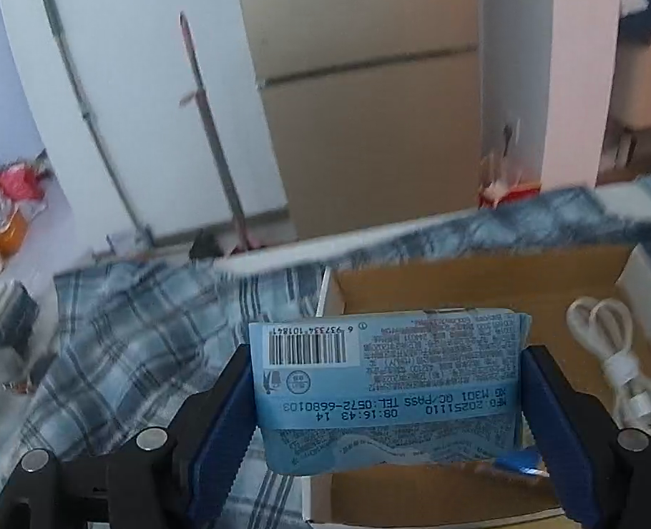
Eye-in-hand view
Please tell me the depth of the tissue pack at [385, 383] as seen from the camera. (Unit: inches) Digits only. 4.1
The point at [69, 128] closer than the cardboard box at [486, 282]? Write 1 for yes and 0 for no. 0
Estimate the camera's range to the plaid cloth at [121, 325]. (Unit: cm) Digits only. 33.2
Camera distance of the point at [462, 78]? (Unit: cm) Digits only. 92.2
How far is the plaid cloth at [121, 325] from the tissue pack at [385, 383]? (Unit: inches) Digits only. 11.5
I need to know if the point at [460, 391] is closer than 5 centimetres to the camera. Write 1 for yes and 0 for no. 0
